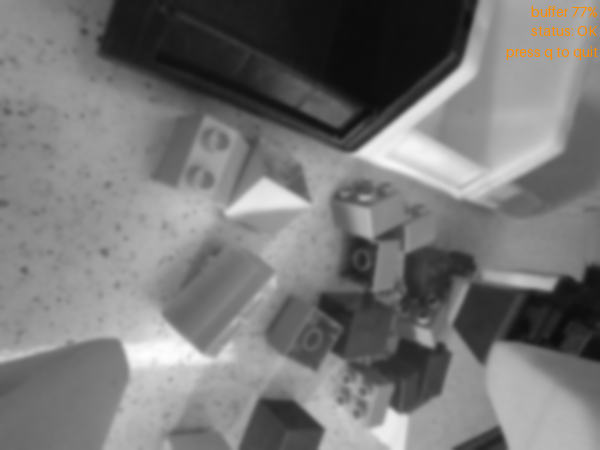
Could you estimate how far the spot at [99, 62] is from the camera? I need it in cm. The depth is 13.9 cm.
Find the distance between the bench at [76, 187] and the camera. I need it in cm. Roughly 14.3 cm.
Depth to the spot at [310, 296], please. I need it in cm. Somewhere near 23.2 cm.
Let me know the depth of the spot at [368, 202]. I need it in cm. About 20.8 cm from the camera.
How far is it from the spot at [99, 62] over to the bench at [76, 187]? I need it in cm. Estimated: 4.9 cm.
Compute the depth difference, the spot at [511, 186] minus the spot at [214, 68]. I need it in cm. It's 15.1 cm farther away.
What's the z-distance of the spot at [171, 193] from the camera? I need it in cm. It's about 16.6 cm away.
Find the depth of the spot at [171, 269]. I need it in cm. 17.3 cm from the camera.
